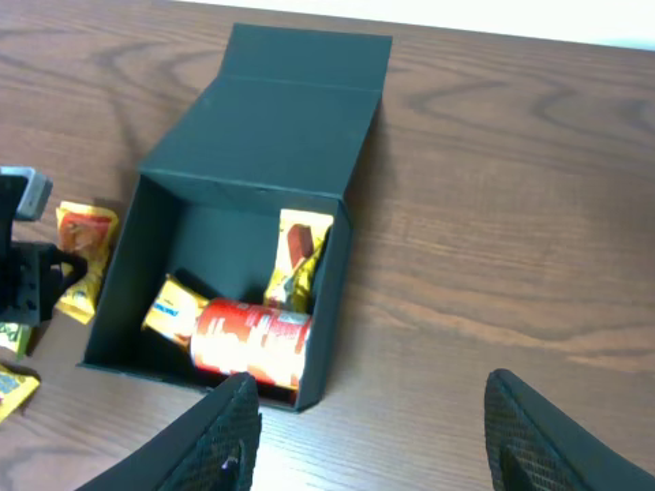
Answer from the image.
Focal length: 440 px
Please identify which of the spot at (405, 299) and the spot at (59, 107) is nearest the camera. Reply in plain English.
Looks like the spot at (405, 299).

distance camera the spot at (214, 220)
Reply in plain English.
Depth: 49.0 cm.

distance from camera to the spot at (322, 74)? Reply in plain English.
I'd say 51.5 cm.

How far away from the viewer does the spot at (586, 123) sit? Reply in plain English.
About 44.6 cm from the camera.

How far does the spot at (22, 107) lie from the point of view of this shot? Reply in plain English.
58.3 cm from the camera.

